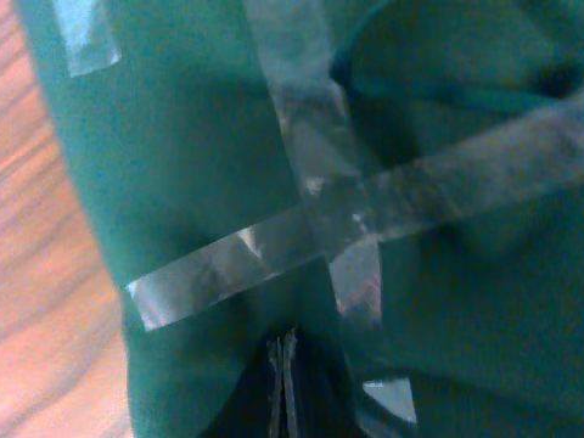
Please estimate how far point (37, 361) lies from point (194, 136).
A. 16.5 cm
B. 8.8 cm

B

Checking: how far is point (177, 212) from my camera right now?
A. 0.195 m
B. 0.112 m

B

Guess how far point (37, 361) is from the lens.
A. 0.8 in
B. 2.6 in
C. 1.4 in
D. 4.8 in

D

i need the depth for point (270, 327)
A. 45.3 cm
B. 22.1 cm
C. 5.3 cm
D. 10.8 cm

D

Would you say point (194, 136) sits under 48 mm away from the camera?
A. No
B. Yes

A

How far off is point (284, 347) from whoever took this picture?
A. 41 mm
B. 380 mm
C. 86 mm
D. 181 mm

C

